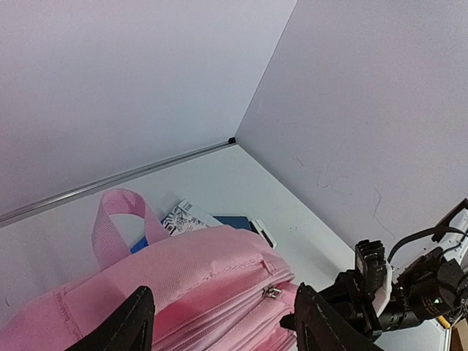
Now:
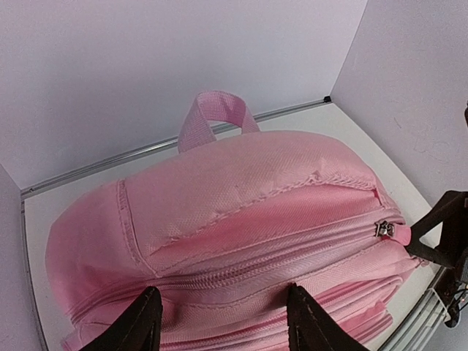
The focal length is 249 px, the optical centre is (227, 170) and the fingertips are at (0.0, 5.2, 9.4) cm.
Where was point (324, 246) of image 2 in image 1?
[222, 323]
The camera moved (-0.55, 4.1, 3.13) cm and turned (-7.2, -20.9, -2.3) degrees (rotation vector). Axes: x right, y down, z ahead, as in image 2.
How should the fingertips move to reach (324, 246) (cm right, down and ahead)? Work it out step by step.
In image 1: (222, 323)
Lens distortion: too large to triangulate
Depth by eye ≈ 11.0 cm
Right of the camera ≈ 4.7 cm
Down from the camera ≈ 3.7 cm
Offset = (right, down, depth) - fingertips = (4.7, 3.7, 11.0) - (0.0, 5.2, 9.4) = (4.7, -1.5, 1.6) cm
Would the fingertips close on that exact spot? no
